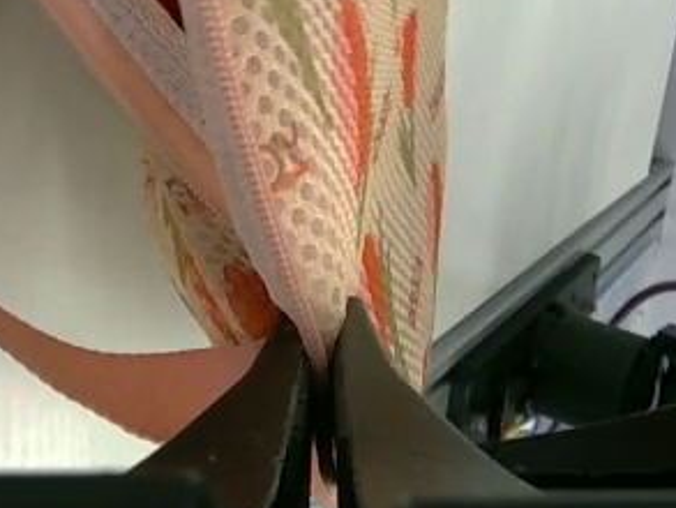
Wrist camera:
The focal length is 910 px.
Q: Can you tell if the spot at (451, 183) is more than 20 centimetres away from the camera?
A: yes
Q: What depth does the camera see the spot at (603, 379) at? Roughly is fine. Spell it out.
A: forty-nine centimetres
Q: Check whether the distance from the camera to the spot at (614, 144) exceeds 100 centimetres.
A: no
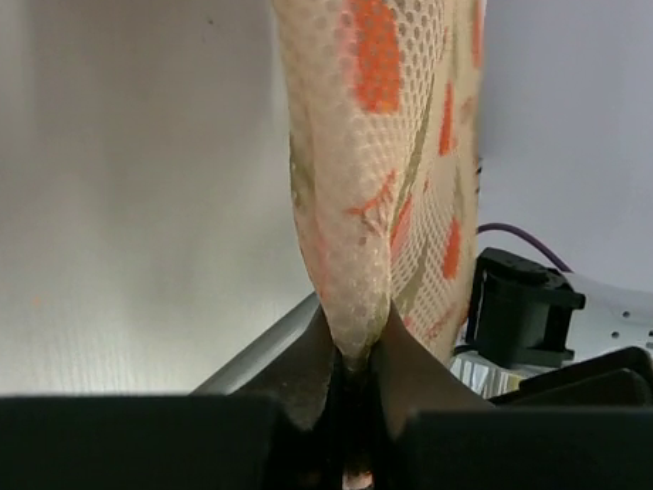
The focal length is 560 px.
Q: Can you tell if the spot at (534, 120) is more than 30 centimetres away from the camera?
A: yes
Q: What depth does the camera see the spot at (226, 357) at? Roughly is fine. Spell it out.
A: twenty-nine centimetres
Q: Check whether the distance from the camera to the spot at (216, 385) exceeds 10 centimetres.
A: yes
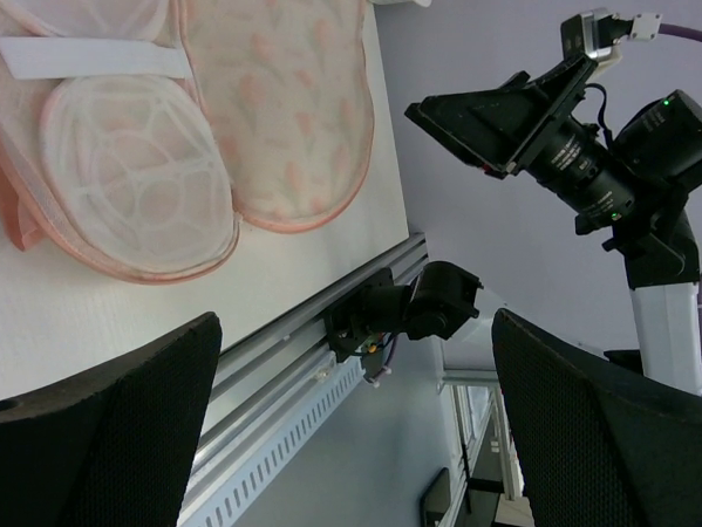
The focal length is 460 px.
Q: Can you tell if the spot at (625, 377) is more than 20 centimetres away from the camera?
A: no
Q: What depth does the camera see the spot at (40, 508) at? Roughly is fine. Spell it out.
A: seven centimetres
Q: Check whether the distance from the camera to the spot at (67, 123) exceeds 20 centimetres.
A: yes
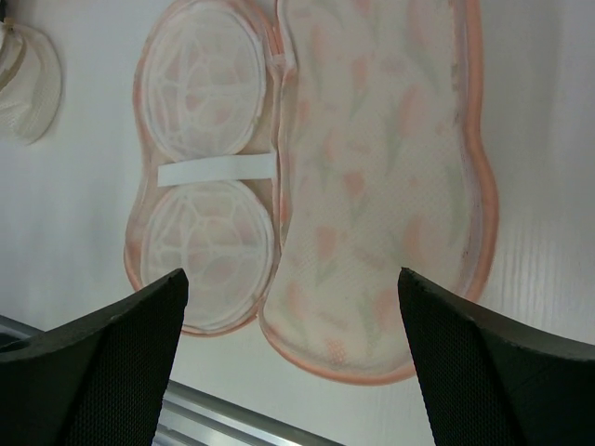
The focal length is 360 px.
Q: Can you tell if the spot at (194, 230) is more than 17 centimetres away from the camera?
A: yes
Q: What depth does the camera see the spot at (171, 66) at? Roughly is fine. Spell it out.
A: thirty-eight centimetres
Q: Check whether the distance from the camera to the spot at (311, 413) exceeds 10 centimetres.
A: yes
